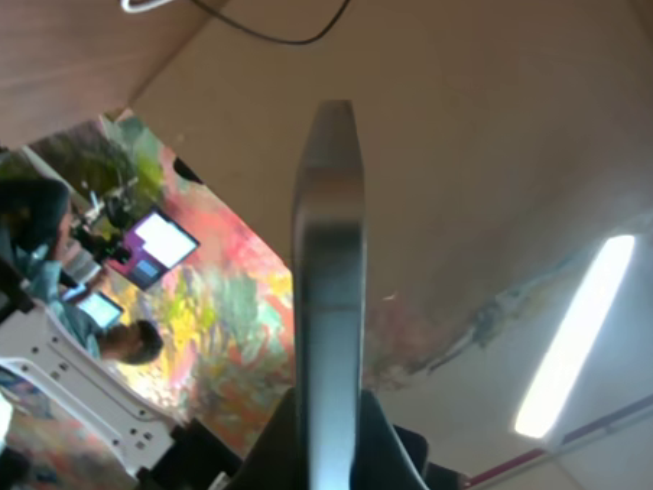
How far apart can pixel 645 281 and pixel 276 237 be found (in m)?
2.202

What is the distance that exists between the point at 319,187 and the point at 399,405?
313.3 cm

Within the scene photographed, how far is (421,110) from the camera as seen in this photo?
0.844 meters

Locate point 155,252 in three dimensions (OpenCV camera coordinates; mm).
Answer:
(-916, 39, 2520)

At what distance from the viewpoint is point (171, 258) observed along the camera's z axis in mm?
2551

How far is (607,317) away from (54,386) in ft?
8.597

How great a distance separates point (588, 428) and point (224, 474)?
2.750 m

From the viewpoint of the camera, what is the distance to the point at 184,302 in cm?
285.9

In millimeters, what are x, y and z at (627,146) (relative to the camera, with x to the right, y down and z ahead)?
(550, -179, 838)

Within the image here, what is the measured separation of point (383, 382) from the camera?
3.008m

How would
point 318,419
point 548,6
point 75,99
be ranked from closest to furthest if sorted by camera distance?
1. point 318,419
2. point 75,99
3. point 548,6

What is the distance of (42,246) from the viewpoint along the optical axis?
5.319 ft

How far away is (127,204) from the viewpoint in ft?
7.669

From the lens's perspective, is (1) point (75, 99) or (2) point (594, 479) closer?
(1) point (75, 99)

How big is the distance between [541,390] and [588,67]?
2070mm

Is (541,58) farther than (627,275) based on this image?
No

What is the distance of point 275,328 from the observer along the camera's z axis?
285.5cm

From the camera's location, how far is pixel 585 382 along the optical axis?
251.3 cm

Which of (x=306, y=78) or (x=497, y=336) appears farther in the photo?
(x=497, y=336)

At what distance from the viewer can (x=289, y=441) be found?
7.0 centimetres

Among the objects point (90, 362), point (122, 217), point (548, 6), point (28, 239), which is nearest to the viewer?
point (90, 362)

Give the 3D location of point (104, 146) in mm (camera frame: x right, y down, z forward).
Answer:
(-1085, -481, 2300)

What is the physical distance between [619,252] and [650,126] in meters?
1.694
